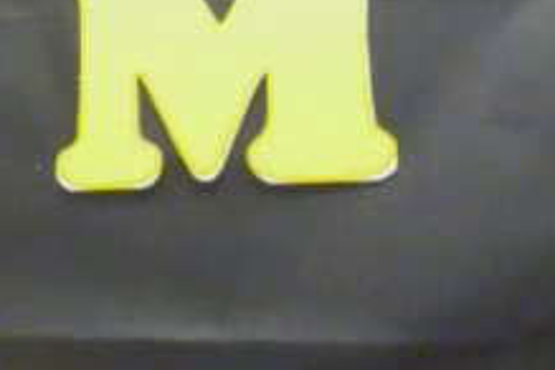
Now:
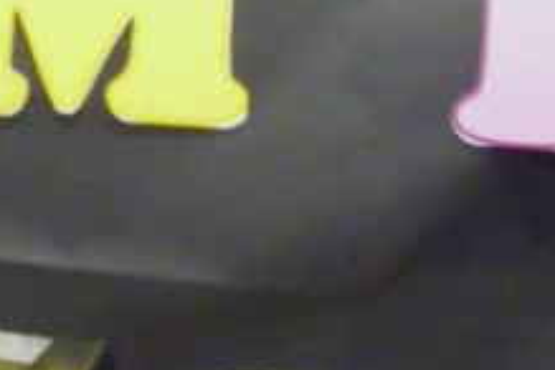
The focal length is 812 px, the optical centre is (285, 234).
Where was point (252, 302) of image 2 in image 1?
[424, 357]
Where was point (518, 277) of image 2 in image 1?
out of view
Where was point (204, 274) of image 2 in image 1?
[375, 334]
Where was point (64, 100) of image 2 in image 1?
[203, 165]
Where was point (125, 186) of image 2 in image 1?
[279, 248]
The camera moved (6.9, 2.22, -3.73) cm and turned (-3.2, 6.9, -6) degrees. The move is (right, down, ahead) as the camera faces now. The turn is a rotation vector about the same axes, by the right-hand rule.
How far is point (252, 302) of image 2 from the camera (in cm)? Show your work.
Match in image 1: (424, 357)
Lens distortion: too large to triangulate
Depth ≈ 83.8 cm
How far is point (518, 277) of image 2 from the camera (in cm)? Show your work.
Match in image 1: out of view, so can't triangulate
Depth ≈ 82.9 cm
